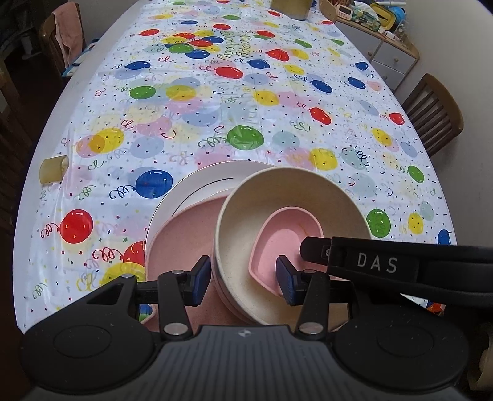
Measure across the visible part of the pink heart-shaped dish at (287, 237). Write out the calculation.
Physical span ≈ 6.5 cm
Opposite edges: (263, 286), (310, 212)
Apparent span = √((310 - 263)² + (286 - 212)²) = 88 px
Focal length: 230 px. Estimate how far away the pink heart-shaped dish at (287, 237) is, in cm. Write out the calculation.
Distance from the camera = focal length × physical span / apparent span = 230 × 6.5 / 88 = 17.0 cm
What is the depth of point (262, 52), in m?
0.42
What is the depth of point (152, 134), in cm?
28.7
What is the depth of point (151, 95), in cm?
31.8
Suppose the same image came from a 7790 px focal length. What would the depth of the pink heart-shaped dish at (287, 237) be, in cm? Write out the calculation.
Distance from the camera = focal length × physical span / apparent span = 7790 × 6.5 / 88 = 575.4 cm
